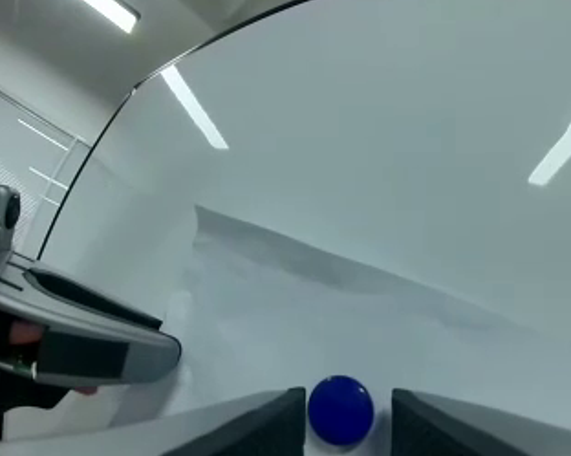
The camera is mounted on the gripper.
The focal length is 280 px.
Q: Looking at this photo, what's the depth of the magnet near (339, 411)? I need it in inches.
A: 4.2
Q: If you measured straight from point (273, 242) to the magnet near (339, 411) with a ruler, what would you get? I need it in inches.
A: 3.8
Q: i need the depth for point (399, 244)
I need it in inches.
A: 4.9
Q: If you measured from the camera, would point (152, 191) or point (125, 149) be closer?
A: point (152, 191)
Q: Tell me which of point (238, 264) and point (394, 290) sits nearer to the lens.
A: point (394, 290)
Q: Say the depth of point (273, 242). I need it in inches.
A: 6.4
